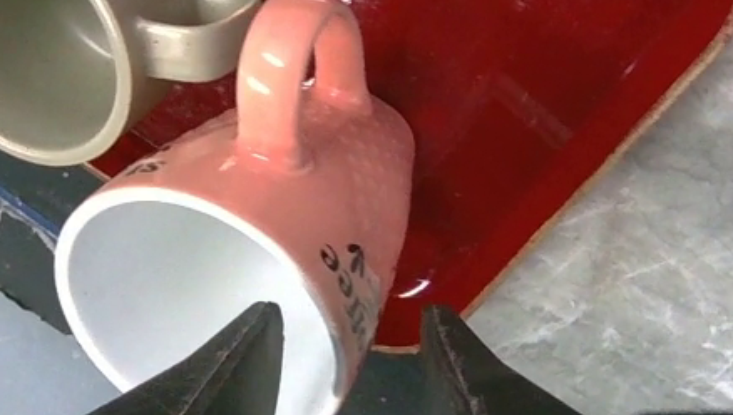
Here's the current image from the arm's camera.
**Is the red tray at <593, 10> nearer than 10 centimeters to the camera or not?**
no

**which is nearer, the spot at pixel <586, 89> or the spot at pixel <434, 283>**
spot at pixel <586, 89>

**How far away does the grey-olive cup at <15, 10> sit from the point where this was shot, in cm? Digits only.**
20.5

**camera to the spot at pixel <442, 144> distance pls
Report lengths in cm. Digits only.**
21.3

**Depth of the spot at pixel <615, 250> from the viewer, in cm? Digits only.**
21.4

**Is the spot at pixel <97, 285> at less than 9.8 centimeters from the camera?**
no

